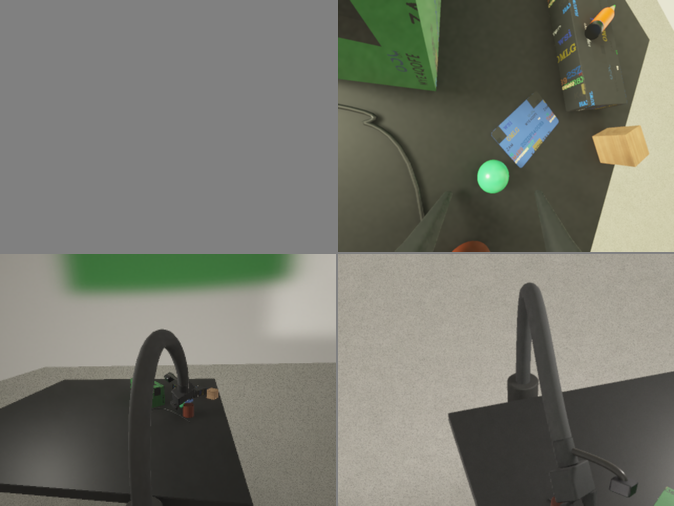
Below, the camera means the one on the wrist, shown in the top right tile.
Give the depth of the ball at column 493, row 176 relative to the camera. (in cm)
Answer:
Somewhere near 11.0 centimetres.
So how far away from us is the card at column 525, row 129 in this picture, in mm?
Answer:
Somewhere near 160 millimetres.
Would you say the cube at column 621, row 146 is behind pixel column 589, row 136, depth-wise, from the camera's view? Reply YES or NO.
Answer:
NO.
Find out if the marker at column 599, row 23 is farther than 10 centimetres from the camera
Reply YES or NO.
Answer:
YES.
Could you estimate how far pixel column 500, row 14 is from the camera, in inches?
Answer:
I'd say 6.5 inches.
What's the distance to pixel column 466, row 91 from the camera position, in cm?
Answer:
13.8 centimetres from the camera.
